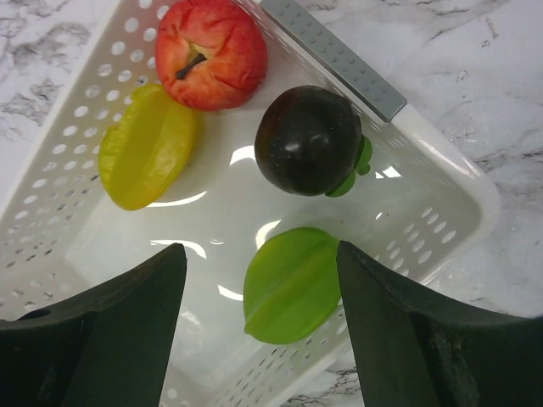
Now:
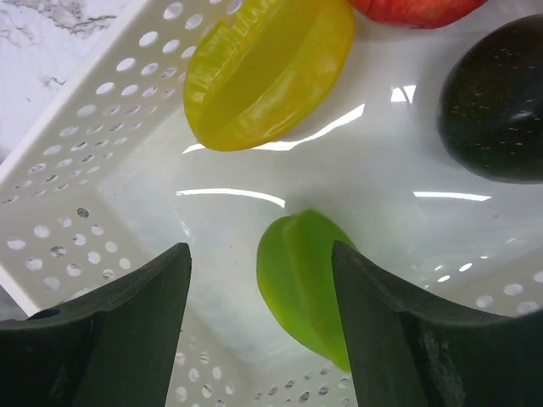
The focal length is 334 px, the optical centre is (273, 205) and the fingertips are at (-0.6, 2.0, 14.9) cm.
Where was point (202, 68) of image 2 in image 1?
[106, 158]
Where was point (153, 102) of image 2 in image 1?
[84, 185]
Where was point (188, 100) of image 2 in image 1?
[103, 179]
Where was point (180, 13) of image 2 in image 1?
[76, 131]
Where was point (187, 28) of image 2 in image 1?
[87, 137]
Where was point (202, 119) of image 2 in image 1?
[114, 192]
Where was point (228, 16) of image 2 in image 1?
[115, 123]
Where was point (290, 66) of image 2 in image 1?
[157, 146]
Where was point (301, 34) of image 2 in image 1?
[160, 126]
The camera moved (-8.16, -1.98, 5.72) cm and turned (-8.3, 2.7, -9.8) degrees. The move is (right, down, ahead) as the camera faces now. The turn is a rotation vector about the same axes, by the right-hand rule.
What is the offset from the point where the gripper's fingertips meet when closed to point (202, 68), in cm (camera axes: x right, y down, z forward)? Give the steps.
Match in image 1: (106, 158)
Lens distortion: small
Corrected for the turn = (106, 158) rotated by (8.3, -2.7, 9.8) degrees = (94, 74)
Shift in x = 94 - 202 = -108 px
Pixels from centre = 94 - 273 = -179 px
Depth = (focal length * move right - pixels from centre * move ahead) / shift = (334 * (-8.16) - (-179) * 5.72) / (-108) = (-2725.44 - (-1023.88)) / (-108) = -1701.56 / (-108) = 15.8 cm
Right of the camera = (x - centre x) * depth / focal length = (202 - 273) * 15.8 / 334 = -3.4 cm
Down from the camera = (y - centre y) * depth / focal length = (68 - 205) * 15.8 / 334 = -6.5 cm
Offset = (right, down, depth) - fingertips = (-3.4, -6.5, 15.8) - (-0.6, 2.0, 14.9) = (-2.8, -8.5, 0.9) cm
Between the fingers? no
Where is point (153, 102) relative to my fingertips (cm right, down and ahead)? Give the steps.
Match in image 1: (84, 185)
Lens distortion: small
Corrected for the turn = (84, 185) rotated by (8.3, -2.7, 9.8) degrees = (68, 99)
Shift in x = 68 - 153 = -85 px
Pixels from centre = 68 - 273 = -205 px
Depth = (focal length * move right - pixels from centre * move ahead) / shift = (334 * (-8.16) - (-205) * 5.72) / (-85) = (-2725.44 - (-1172.6)) / (-85) = -1552.84 / (-85) = 18.3 cm
Right of the camera = (x - centre x) * depth / focal length = (153 - 273) * 18.3 / 334 = -6.6 cm
Down from the camera = (y - centre y) * depth / focal length = (102 - 205) * 18.3 / 334 = -5.6 cm
Offset = (right, down, depth) - fingertips = (-6.6, -5.6, 18.3) - (-0.6, 2.0, 14.9) = (-6.0, -7.6, 3.4) cm
Between the fingers? no
